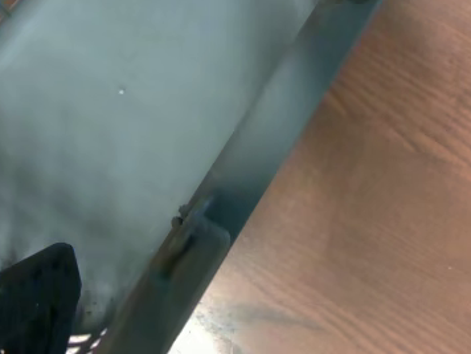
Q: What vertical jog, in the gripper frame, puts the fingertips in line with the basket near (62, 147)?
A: down: 12.4 cm
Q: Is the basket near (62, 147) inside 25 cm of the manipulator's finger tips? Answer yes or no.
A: no
